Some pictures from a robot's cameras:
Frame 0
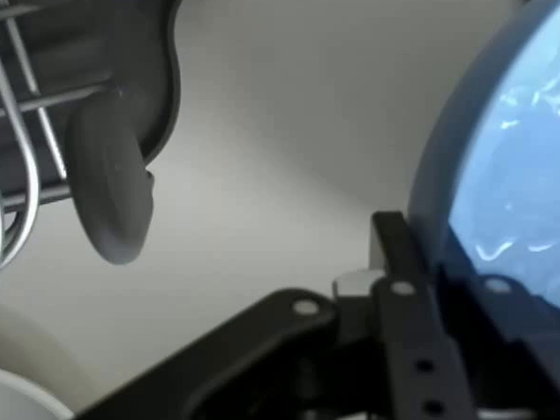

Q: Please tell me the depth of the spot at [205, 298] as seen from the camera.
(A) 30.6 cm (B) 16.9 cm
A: A
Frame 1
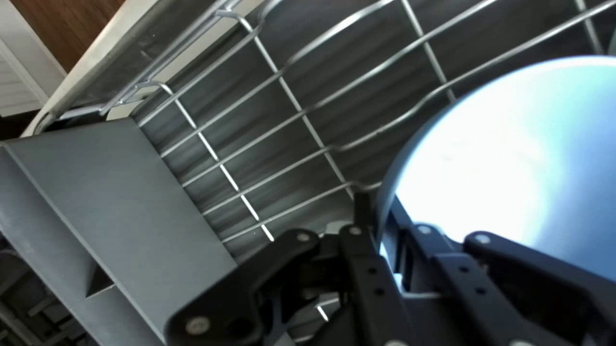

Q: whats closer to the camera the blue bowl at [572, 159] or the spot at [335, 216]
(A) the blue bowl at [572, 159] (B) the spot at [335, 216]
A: A
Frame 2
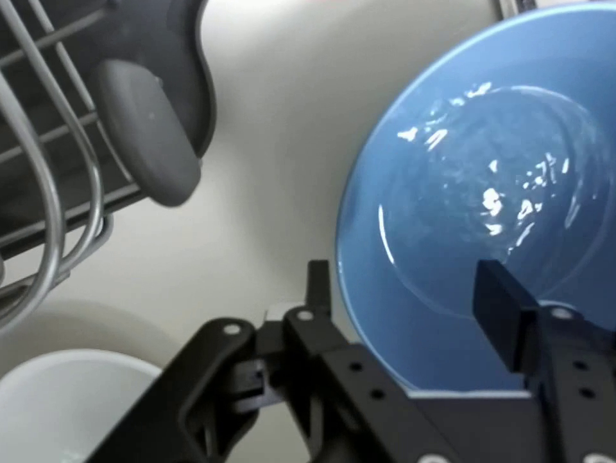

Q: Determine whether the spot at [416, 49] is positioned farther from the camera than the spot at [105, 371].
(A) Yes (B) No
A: B
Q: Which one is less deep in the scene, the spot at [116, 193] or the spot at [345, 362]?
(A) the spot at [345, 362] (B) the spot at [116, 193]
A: A
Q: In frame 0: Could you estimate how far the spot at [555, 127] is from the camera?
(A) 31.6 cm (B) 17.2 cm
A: B
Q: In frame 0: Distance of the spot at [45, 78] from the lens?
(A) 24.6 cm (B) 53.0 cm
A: A
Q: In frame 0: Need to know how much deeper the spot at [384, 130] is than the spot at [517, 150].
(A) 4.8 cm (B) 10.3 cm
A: B
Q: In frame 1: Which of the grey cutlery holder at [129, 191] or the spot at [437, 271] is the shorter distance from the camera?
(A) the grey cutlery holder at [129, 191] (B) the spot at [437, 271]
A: B
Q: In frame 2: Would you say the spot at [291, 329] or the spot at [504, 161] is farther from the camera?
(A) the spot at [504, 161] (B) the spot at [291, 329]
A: A
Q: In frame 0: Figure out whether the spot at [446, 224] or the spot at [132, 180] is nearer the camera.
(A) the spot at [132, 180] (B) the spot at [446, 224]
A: B
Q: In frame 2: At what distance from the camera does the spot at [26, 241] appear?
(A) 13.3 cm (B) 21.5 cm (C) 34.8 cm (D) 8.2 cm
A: B
